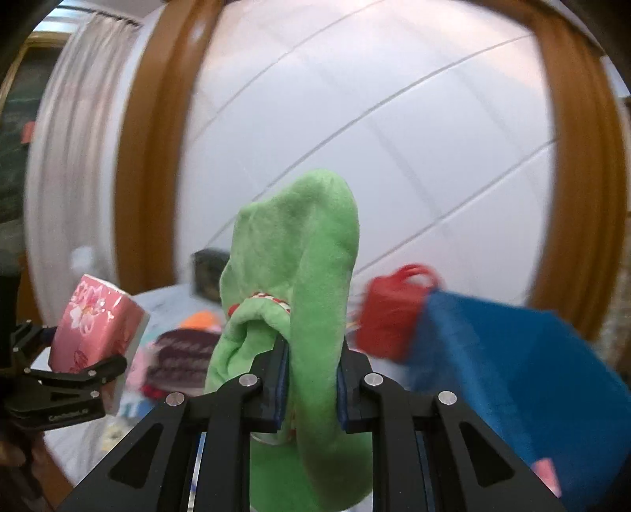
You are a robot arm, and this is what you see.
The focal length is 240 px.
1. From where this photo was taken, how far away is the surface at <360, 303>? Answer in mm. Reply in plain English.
Estimated at 817 mm.
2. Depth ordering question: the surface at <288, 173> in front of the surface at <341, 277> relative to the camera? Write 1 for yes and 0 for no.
0
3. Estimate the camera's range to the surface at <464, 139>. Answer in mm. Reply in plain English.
577 mm from the camera.
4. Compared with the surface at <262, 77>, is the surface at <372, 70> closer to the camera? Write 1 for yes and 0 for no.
1
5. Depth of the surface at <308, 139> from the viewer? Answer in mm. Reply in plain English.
The surface at <308, 139> sits about 716 mm away.
